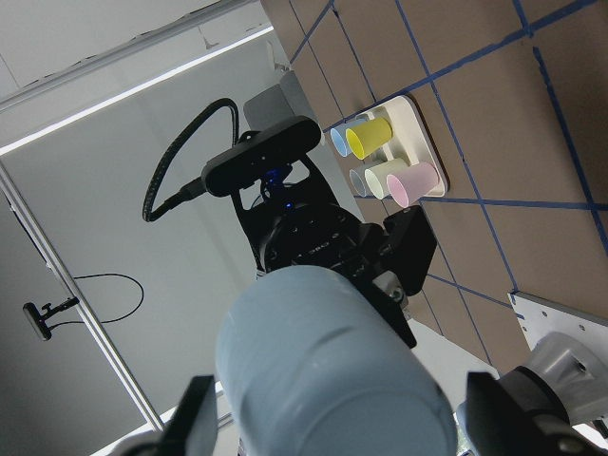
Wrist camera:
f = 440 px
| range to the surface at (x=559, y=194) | 61.6 cm |
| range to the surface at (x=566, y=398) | 69.0 cm |
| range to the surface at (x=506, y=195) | 72.4 cm |
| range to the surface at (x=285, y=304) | 16.2 cm |
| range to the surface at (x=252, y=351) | 15.0 cm |
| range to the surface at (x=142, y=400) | 138.3 cm |
